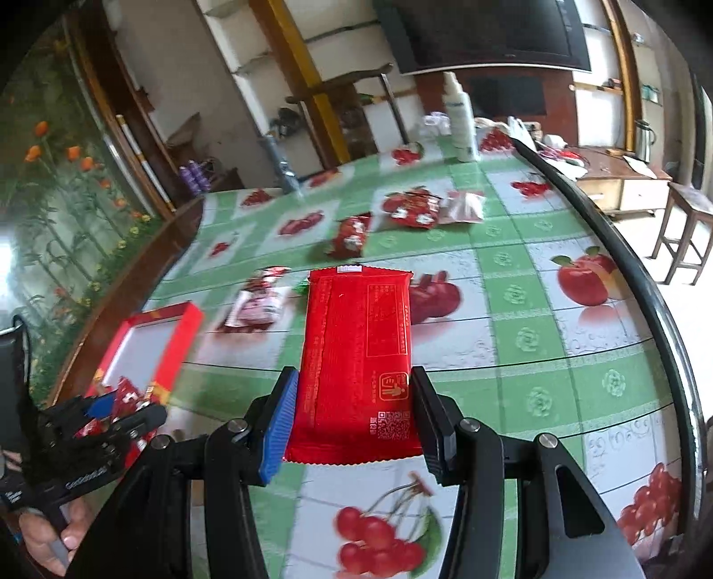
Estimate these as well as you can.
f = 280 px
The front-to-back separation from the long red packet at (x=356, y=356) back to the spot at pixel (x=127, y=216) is 36 inches.
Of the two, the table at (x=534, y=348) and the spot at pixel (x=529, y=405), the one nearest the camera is the spot at pixel (x=529, y=405).
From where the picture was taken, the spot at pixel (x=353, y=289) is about 5 inches away.
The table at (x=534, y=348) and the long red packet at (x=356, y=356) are 6 inches apart.
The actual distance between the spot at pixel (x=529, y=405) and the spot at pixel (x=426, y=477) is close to 3 inches.
